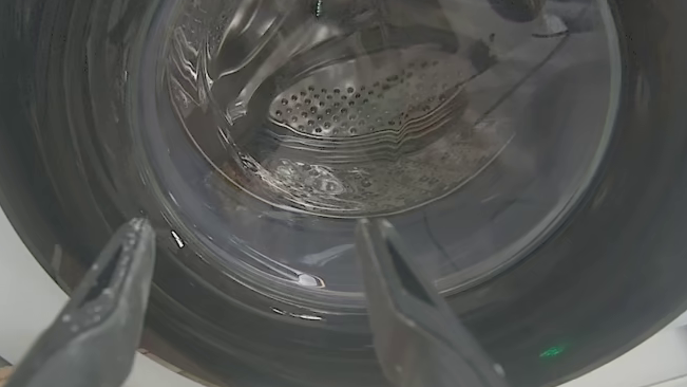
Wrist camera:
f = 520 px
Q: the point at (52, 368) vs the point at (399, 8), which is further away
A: That's the point at (399, 8).
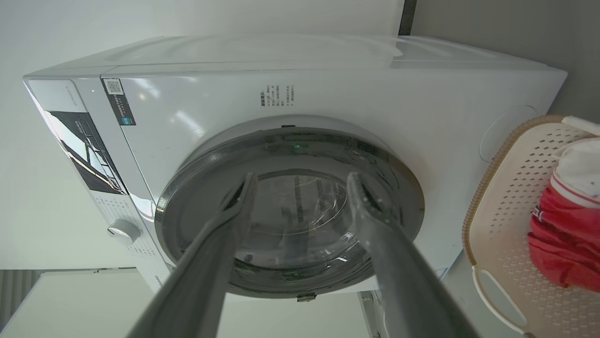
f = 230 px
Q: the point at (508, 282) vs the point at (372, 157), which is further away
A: That's the point at (508, 282).
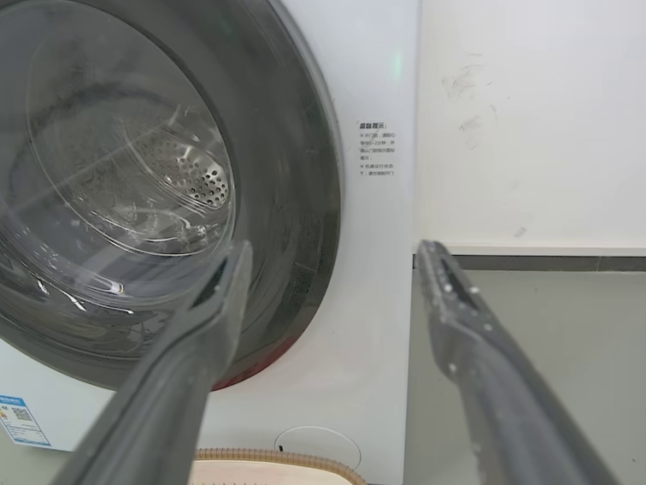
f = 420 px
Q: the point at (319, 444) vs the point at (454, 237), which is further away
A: That's the point at (454, 237).
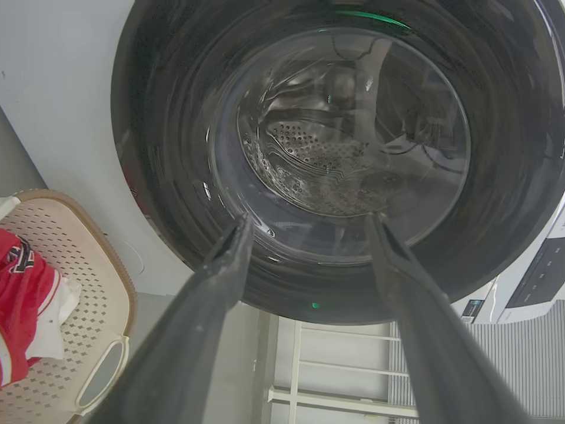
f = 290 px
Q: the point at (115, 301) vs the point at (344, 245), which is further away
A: That's the point at (115, 301).
